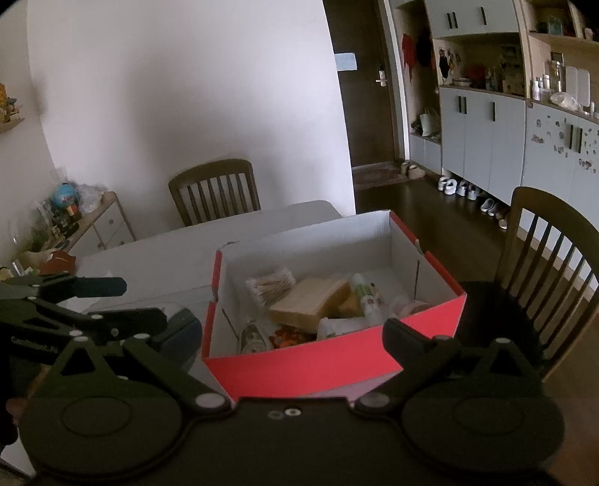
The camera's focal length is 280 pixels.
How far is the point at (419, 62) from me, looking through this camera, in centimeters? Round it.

222

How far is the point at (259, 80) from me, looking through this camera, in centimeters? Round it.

114

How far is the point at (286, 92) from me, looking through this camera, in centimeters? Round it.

119

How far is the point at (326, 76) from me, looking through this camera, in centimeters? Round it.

116

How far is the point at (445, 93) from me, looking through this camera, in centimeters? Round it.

186

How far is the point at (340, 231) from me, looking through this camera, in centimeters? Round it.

43

